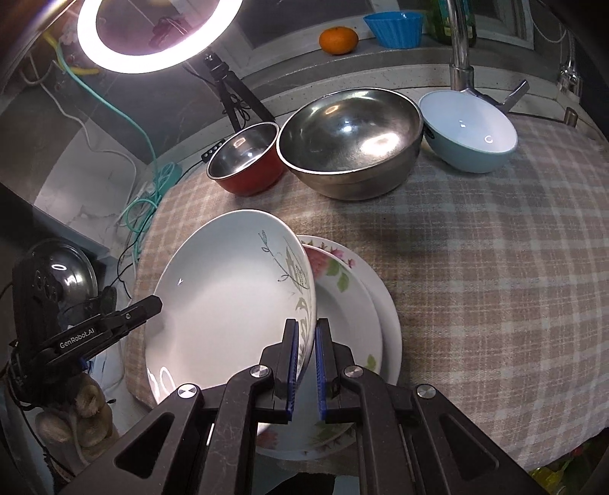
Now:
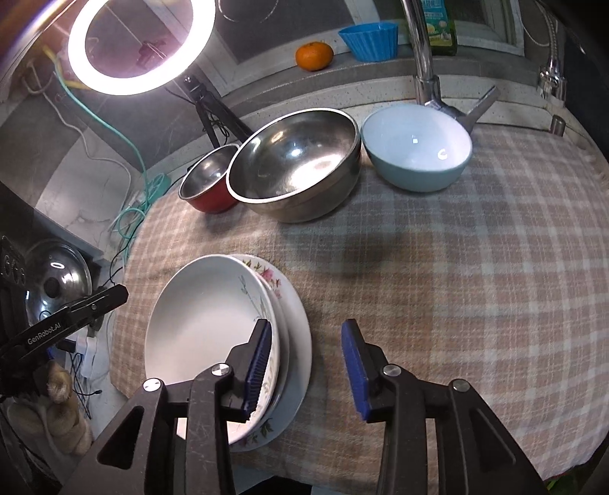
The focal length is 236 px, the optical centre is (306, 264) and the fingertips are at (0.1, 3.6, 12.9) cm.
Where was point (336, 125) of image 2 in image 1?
[386, 105]
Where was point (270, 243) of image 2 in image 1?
[326, 223]
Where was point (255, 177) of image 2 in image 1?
[307, 151]
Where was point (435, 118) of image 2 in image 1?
[477, 105]
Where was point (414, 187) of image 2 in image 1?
[472, 168]
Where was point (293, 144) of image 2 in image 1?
[344, 120]
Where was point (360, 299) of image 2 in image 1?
[433, 277]
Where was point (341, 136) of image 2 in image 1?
[391, 116]
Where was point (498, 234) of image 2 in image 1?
[539, 214]
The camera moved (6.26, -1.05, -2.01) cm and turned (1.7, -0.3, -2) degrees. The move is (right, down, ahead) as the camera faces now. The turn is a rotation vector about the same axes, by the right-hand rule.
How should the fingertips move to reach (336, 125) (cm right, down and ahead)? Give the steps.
In image 1: (386, 105)
Lens distortion: too large to triangulate
Depth by eye ≈ 22.0 cm
Right of the camera ≈ 3.3 cm
Down from the camera ≈ -15.0 cm
Offset = (right, down, depth) − fingertips = (3.3, -15.0, 22.0) − (0.1, 3.6, 12.9) = (3.2, -18.6, 9.1) cm
If I closed now, would that point be between the fingertips? no
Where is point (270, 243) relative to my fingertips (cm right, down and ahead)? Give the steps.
In image 1: (326, 223)
Lens distortion: small
With the camera's turn undone = (326, 223) rotated by (-1.7, 0.3, 2) degrees = (328, 231)
Parallax in x = 328 − 270 = 58 px
Pixels from centre = 328 − 306 = 22 px
Depth = (focal length × move right − pixels from centre × move ahead) ÷ parallax = (236 × 6.26 − 22 × (-2.01)) ÷ 58 = (1477.36 − (-44.22)) ÷ 58 = 1521.58 ÷ 58 = 26.2 cm
Right of the camera = (x − centre x) × depth ÷ focal length = (270 − 306) × 26.2 ÷ 236 = -4.0 cm
Down from the camera = (y − centre y) × depth ÷ focal length = (243 − 264) × 26.2 ÷ 236 = -2.3 cm
Offset = (right, down, depth) − fingertips = (-4.0, -2.3, 26.2) − (0.1, 3.6, 12.9) = (-4.1, -5.9, 13.3) cm
If I closed now, would that point be between the fingertips? no
